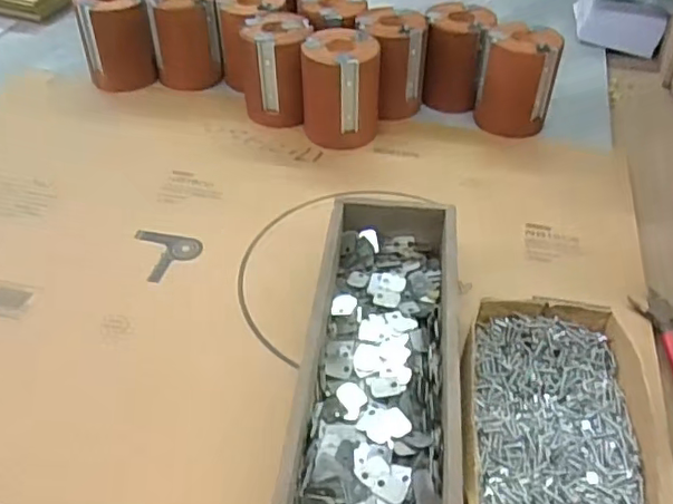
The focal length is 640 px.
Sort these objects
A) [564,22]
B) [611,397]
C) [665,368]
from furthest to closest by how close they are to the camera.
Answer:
[564,22] → [665,368] → [611,397]

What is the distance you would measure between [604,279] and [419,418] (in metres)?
0.232

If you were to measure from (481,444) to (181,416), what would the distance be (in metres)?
0.210

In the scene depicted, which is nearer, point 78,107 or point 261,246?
point 261,246

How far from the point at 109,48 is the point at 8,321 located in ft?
1.175

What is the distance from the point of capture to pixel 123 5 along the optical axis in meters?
0.711

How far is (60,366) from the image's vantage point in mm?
483

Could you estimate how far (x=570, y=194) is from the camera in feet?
2.030

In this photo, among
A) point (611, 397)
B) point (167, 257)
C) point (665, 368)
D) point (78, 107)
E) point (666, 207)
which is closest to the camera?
point (611, 397)

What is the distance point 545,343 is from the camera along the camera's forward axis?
45.4 cm

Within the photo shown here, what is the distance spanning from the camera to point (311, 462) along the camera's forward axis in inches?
15.15

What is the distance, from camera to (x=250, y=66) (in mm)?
674

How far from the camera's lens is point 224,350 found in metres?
0.491

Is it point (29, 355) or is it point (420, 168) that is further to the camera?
point (420, 168)

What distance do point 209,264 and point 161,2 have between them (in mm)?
337

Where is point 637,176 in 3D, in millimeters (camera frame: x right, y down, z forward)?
(317, -79, 665)

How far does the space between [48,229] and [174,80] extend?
0.893ft

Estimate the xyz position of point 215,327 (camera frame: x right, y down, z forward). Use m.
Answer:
(-0.094, 0.059, 0.505)

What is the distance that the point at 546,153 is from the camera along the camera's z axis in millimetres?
675

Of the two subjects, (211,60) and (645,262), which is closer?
(645,262)

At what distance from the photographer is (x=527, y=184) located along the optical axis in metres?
0.630

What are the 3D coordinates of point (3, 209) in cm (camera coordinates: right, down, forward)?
(-30.7, -4.0, 60.1)

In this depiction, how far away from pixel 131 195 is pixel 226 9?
24.7 cm
